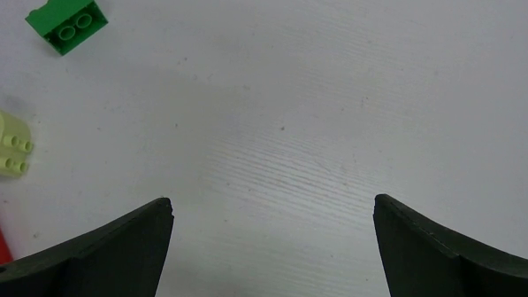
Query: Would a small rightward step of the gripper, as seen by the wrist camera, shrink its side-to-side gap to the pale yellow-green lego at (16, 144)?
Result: no
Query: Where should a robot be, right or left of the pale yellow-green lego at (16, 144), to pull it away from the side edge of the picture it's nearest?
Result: right
